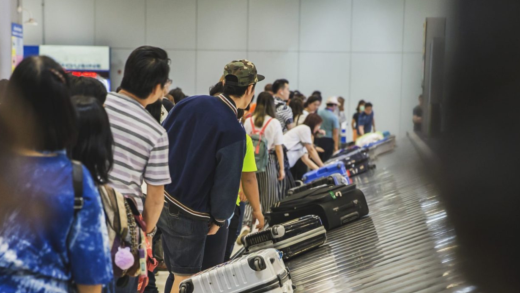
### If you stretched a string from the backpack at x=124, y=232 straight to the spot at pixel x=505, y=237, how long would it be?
~2.29 metres

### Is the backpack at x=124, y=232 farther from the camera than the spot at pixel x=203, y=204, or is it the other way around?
the spot at pixel x=203, y=204

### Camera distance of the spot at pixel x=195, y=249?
~6.63 metres

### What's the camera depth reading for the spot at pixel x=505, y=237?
~2.99 metres

